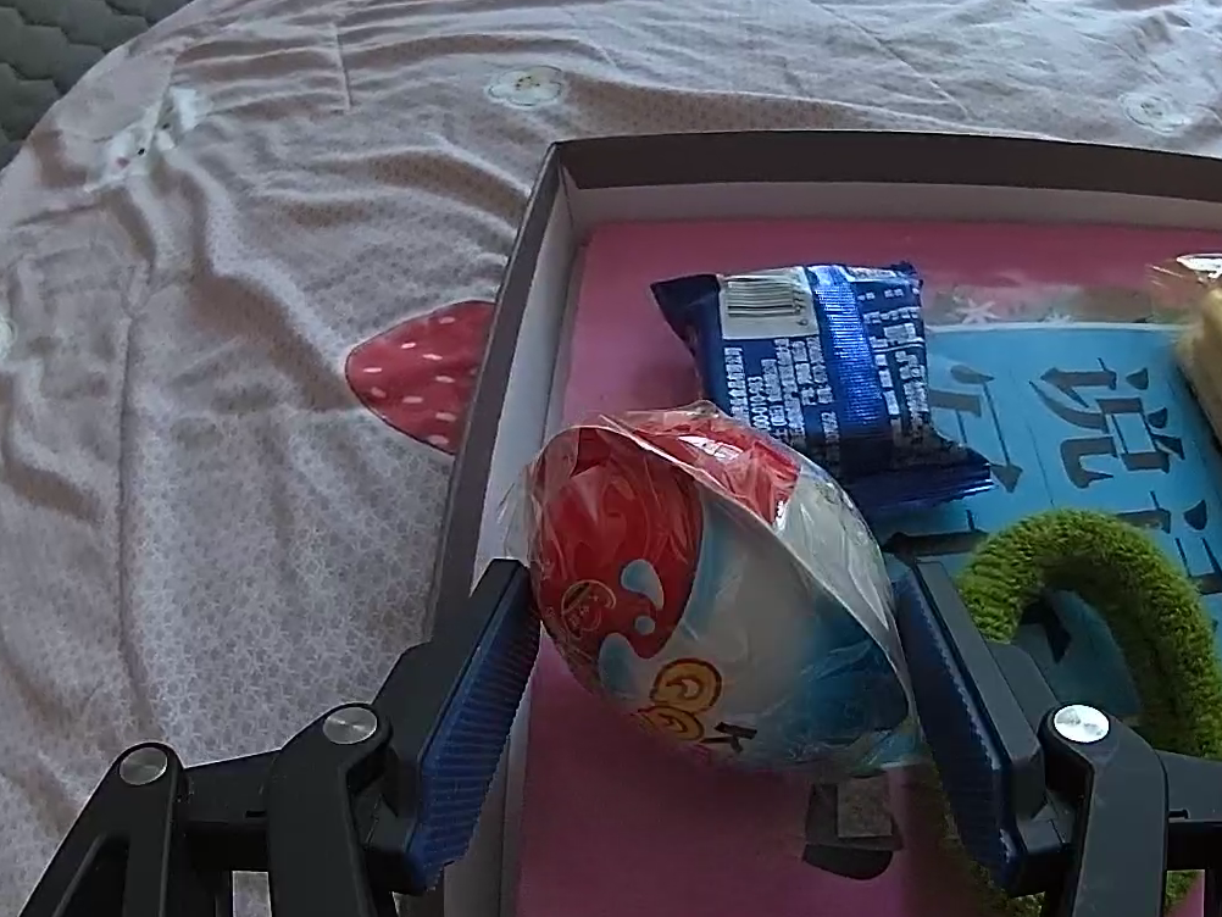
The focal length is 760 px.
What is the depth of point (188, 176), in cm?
26.7
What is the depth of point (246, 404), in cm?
18.7
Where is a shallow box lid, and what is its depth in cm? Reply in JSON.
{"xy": [932, 162], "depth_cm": 22.5}
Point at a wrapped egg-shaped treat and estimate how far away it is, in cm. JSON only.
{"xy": [725, 607], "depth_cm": 9.7}
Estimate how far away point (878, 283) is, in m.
0.178
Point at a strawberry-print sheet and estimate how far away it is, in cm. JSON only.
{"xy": [273, 303], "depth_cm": 21.3}
